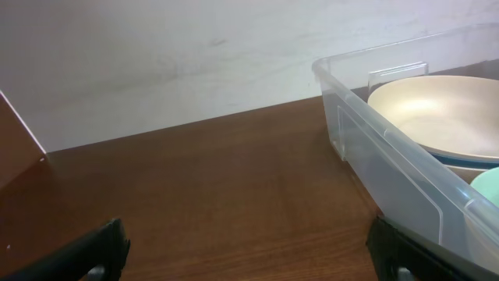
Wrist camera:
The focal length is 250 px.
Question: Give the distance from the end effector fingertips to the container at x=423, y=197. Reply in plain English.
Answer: 0.158 m away.

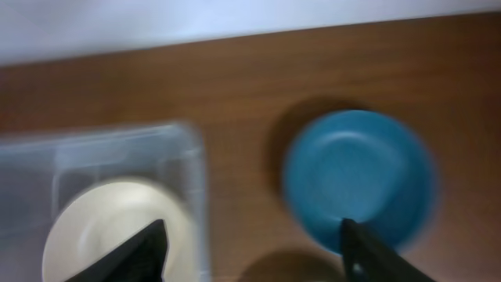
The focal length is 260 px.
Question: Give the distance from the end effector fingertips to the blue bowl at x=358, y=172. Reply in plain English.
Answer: 0.342 m away.

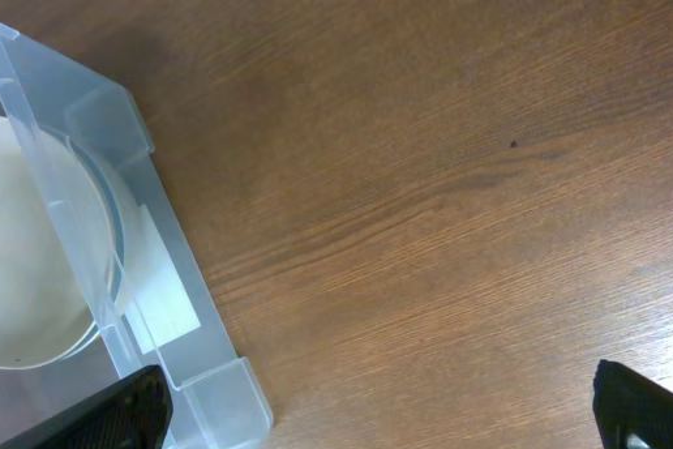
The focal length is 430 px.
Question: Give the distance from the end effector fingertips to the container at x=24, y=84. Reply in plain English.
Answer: 0.309 m away.

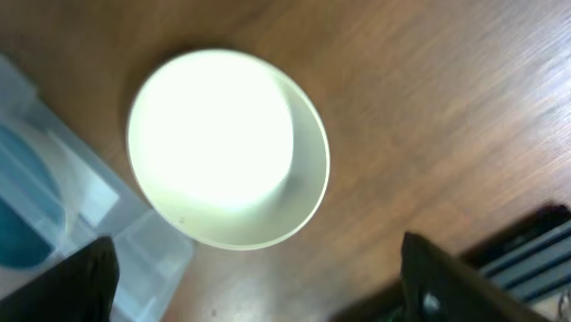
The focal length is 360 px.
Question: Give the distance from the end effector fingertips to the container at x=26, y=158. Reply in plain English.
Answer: 0.373 m away.

